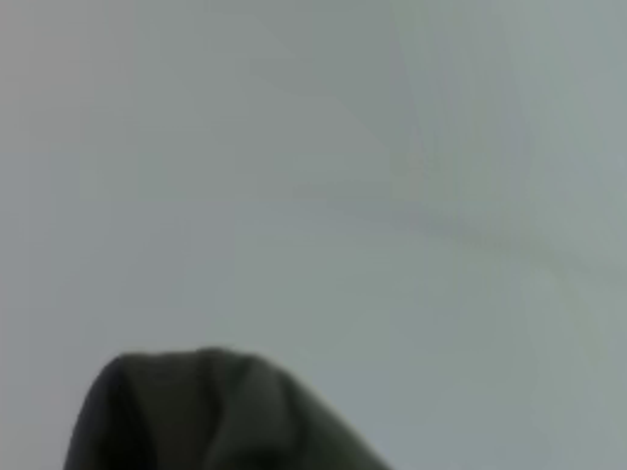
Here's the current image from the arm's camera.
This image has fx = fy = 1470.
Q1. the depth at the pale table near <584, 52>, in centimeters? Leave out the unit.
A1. 68.4

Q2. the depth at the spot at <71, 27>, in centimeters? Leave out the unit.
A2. 46.2

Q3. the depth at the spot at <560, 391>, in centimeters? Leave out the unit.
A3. 49.1

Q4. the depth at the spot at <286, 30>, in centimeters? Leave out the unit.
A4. 53.8

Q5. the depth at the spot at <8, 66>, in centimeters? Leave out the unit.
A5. 43.1

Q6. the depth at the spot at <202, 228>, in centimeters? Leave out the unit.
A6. 43.5

